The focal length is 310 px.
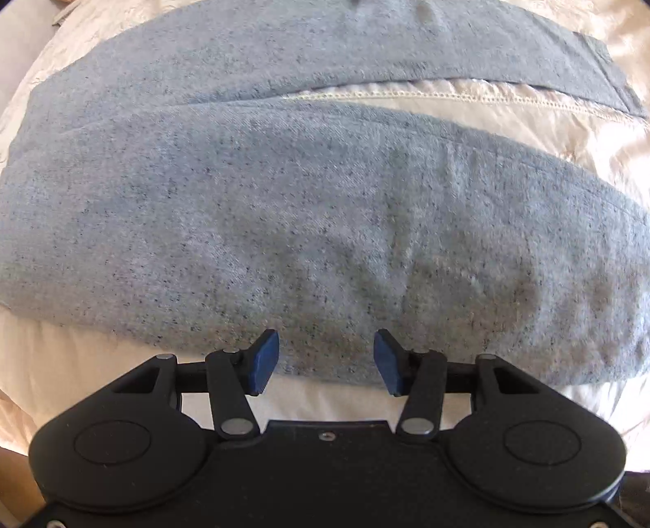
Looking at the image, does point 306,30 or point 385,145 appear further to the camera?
point 306,30

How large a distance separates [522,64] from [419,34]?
0.348 ft

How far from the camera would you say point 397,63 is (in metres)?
0.213

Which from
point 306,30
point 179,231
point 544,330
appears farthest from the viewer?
point 306,30

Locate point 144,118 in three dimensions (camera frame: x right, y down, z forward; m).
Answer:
(-0.168, -0.136, 0.224)

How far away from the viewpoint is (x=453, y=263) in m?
0.176

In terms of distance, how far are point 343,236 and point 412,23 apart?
0.239 m

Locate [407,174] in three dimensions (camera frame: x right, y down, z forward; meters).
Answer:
(0.052, -0.058, 0.184)

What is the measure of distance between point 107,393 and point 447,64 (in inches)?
11.95

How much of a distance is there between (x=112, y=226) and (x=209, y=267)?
0.344 ft

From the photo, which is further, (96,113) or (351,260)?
(96,113)

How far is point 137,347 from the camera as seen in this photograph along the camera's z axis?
0.605ft

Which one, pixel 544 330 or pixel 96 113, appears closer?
pixel 544 330

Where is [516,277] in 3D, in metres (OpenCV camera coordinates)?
(0.125, 0.009, 0.171)

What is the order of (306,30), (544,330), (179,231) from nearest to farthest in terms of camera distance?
(544,330)
(179,231)
(306,30)

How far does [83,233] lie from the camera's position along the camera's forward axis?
0.670ft

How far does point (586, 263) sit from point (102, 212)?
38.5cm

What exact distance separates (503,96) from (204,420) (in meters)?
0.333

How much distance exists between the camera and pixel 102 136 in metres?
0.231

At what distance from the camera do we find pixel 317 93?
216 mm

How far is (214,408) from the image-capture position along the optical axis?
0.067 m

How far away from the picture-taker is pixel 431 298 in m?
0.174

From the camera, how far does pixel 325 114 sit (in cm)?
19.8
